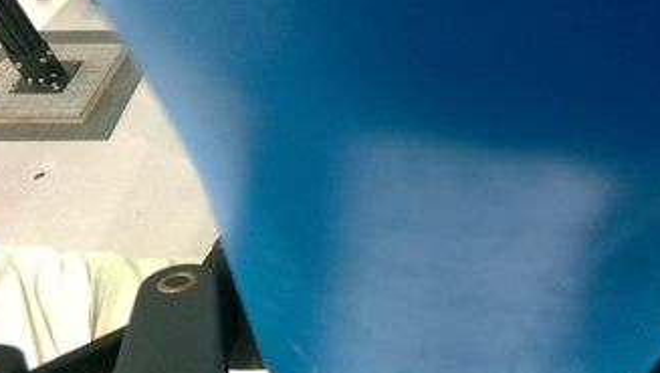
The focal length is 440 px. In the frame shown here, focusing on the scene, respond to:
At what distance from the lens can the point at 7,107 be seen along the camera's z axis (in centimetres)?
169.3

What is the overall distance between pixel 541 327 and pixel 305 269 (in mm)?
34

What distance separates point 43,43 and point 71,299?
1.778m

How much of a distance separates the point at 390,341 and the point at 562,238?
0.098ft

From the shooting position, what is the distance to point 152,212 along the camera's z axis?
1286mm

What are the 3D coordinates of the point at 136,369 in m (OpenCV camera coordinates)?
(-0.026, 0.025, 0.062)

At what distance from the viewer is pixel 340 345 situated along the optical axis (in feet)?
0.230

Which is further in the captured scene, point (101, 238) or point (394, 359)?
point (101, 238)

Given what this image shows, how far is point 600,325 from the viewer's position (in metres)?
0.059

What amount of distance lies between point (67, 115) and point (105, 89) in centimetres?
16.8

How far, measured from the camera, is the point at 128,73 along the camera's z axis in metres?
1.768

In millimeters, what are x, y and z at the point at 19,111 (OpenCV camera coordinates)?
(-1126, -273, 1674)

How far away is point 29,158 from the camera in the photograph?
1500 mm

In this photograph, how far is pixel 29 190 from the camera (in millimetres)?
1403

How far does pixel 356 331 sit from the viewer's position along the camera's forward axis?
66mm

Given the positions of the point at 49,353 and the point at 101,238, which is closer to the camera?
the point at 49,353

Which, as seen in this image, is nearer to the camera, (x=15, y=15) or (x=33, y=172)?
(x=33, y=172)

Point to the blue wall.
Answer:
[465,138]
